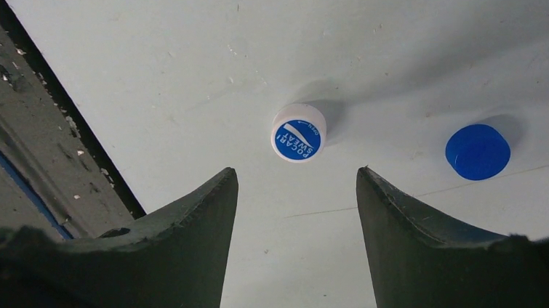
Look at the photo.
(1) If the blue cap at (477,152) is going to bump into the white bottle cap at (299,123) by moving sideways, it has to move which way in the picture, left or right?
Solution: left
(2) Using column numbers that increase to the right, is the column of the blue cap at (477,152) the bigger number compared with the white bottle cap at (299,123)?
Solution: yes
